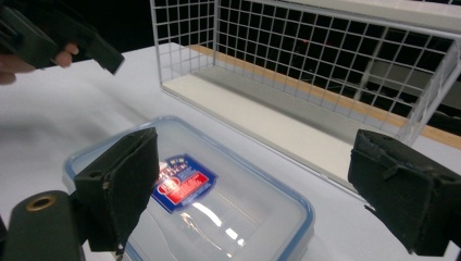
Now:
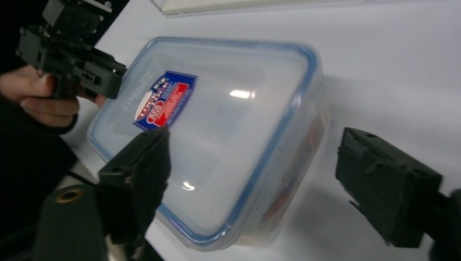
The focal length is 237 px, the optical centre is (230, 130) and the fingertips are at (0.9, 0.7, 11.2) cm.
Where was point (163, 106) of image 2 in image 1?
[179, 184]
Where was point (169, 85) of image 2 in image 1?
[187, 168]
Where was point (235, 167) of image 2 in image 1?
out of view
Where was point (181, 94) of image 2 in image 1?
[199, 183]
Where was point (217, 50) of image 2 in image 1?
[235, 163]
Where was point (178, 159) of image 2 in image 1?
[191, 245]
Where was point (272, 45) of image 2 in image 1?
[280, 185]
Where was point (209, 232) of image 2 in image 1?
out of view
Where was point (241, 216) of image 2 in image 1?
out of view
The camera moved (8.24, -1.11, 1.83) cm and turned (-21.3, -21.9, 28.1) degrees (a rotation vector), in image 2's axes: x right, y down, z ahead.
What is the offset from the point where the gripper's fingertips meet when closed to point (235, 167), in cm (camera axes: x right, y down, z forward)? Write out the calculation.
Match in image 1: out of view, so can't triangulate
Depth ~ 12.1 cm
Right of the camera = (x - centre x) * depth / focal length = (235 - 230) * 12.1 / 237 = 0.3 cm
Down from the camera = (y - centre y) * depth / focal length = (167 - 130) * 12.1 / 237 = 1.9 cm
Offset = (right, down, depth) - fingertips = (0.3, 1.9, 12.1) - (0.9, 0.7, 11.2) = (-0.6, 1.2, 0.9) cm
Is that point where the fingertips would close? maybe
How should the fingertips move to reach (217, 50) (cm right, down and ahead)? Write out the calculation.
Match in image 1: (235, 163)
Lens distortion: small
With the camera's turn undone = (235, 163) rotated by (21.3, 21.9, -28.1) degrees = (324, 44)
Shift in x = 324 - 217 = 107 px
Pixels from centre = 324 - 230 = 94 px
Depth = (focal length * move right - pixels from centre * move ahead) / shift = (237 * 8.24 - 94 * 1.83) / 107 = (1952.88 - 172.02) / 107 = 1780.86 / 107 = 16.6 cm
Right of the camera = (x - centre x) * depth / focal length = (217 - 230) * 16.6 / 237 = -0.9 cm
Down from the camera = (y - centre y) * depth / focal length = (50 - 130) * 16.6 / 237 = -5.6 cm
Offset = (right, down, depth) - fingertips = (-0.9, -5.6, 16.6) - (0.9, 0.7, 11.2) = (-1.8, -6.3, 5.4) cm
Is that point where the fingertips would close? no
